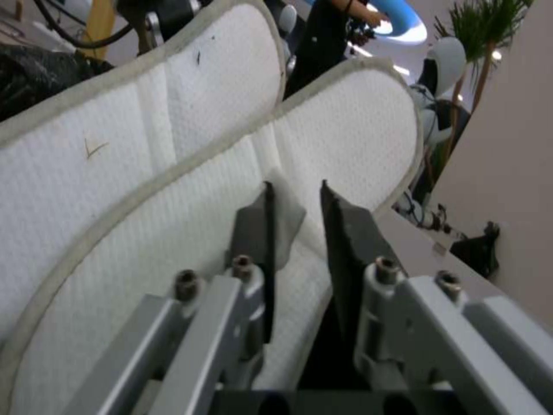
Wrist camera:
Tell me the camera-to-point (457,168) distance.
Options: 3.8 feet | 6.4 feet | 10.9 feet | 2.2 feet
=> 6.4 feet
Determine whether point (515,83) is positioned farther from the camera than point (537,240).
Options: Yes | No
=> Yes
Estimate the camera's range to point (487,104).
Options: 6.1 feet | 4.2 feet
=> 6.1 feet
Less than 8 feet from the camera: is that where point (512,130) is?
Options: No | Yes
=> Yes
